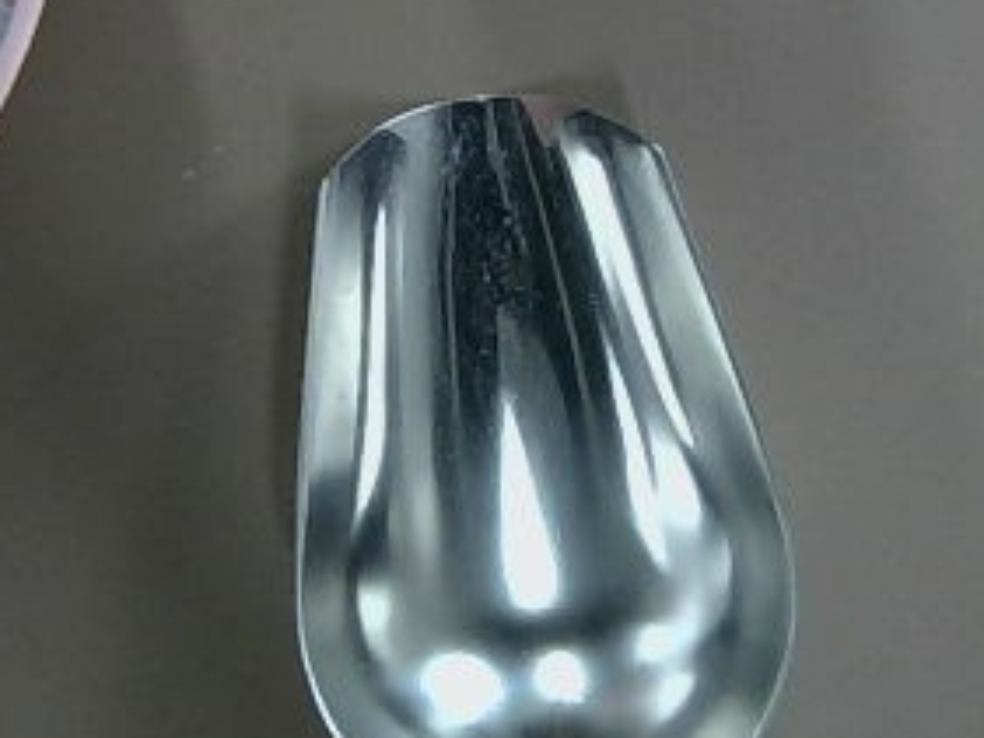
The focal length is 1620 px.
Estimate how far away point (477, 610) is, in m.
0.325
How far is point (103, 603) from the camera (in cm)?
34.8
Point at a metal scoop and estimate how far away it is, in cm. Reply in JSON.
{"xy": [544, 543], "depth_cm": 32.6}
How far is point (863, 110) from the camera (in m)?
0.348
